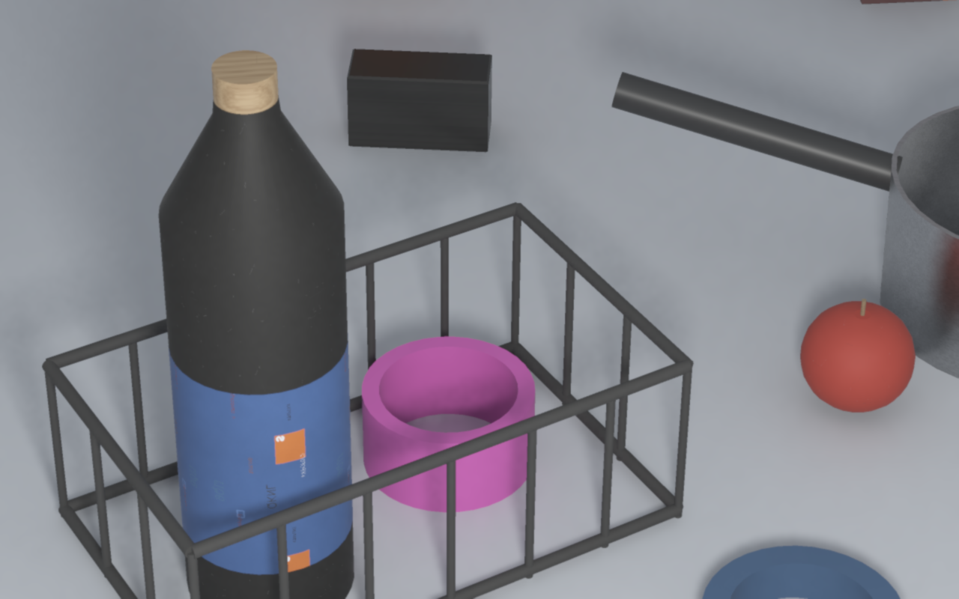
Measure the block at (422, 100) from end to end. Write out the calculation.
Actual span ≈ 9.2 cm
Opposite edges: (347, 97), (490, 103)
Span in pixels = √((490 - 347)² + (103 - 97)²) = 143 px
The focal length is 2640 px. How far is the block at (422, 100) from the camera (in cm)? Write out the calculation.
Depth = focal length · actual span / span in pixels = 2640 · 9.2 / 143 = 169.8 cm
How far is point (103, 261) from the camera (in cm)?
161.9
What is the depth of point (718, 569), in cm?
139.7
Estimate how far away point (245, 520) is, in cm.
131.1
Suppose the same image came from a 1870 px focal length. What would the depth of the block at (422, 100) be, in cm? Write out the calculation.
Depth = focal length · actual span / span in pixels = 1870 · 9.2 / 143 = 120.3 cm
